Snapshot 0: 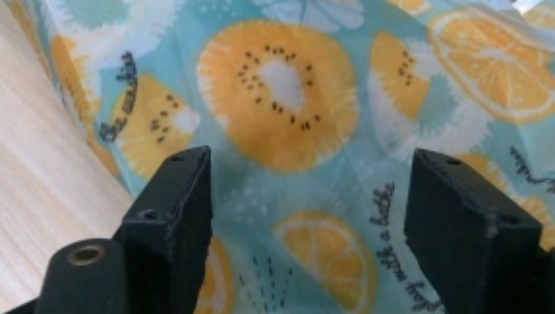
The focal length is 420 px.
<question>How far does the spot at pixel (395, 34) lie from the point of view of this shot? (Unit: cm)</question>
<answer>15.1 cm.</answer>
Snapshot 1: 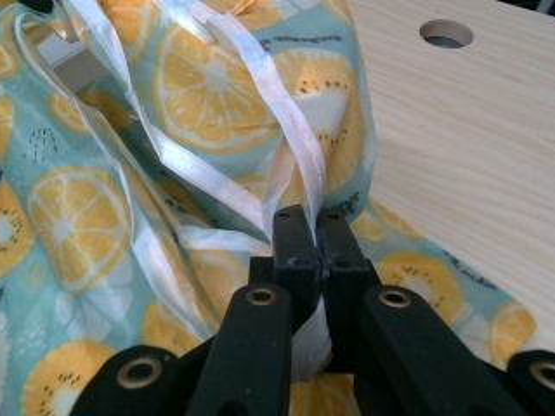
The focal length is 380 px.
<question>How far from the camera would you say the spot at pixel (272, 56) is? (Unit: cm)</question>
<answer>12.7 cm.</answer>
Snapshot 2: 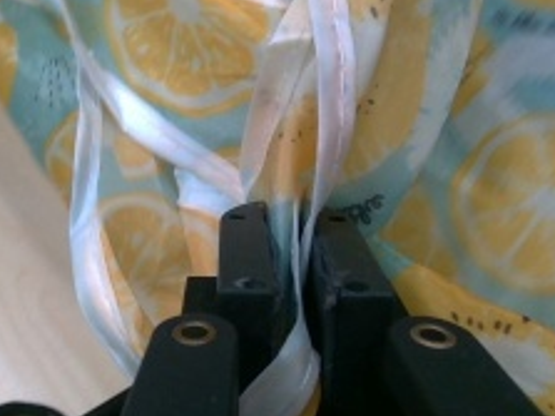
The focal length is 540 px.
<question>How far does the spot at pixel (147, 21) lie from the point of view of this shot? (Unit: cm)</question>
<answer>14.5 cm.</answer>
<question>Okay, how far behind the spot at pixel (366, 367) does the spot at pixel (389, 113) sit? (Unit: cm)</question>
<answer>3.3 cm.</answer>
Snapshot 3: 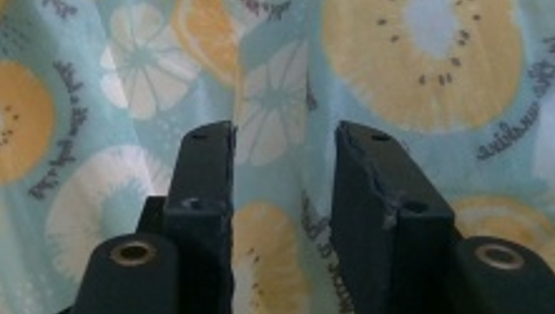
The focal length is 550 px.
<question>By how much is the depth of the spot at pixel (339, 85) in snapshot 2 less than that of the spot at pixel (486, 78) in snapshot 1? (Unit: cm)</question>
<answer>22.4 cm.</answer>
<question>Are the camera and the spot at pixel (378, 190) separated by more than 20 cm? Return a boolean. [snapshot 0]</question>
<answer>False</answer>
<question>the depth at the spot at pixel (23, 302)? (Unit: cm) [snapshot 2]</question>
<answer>18.5 cm.</answer>
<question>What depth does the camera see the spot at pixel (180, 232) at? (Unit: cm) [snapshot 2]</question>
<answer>13.0 cm.</answer>
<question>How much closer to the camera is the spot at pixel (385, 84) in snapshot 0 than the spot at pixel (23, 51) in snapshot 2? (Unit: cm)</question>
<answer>2.6 cm.</answer>
